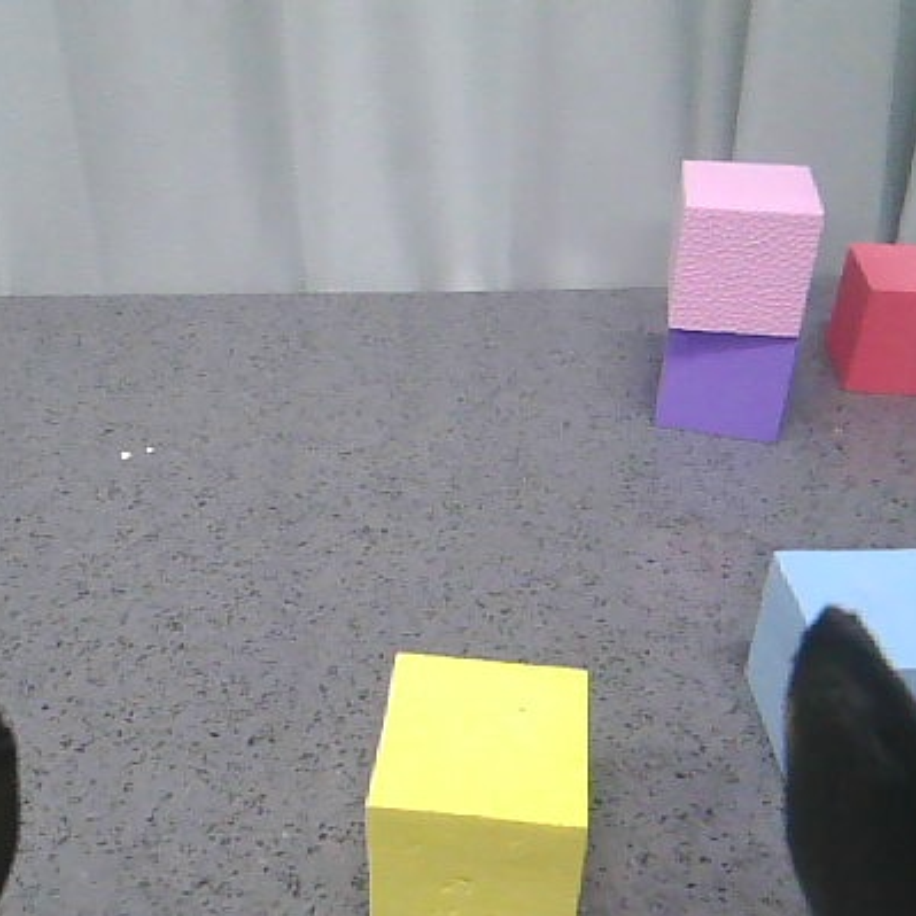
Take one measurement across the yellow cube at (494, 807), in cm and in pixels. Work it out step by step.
Actual size ≈ 5.8 cm
Edge pixels: (369, 795), (586, 816)
Size in pixels = √((586 − 369)² + (816 − 795)²) = 218 px
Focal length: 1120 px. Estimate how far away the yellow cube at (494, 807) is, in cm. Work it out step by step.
Depth = focal length × actual size ÷ size in pixels = 1120 × 5.8 ÷ 218 = 29.8 cm
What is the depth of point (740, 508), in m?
0.518
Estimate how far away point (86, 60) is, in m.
0.626
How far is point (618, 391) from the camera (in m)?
0.605
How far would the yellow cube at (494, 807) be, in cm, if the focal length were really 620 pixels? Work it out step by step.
Depth = focal length × actual size ÷ size in pixels = 620 × 5.8 ÷ 218 = 16.5 cm
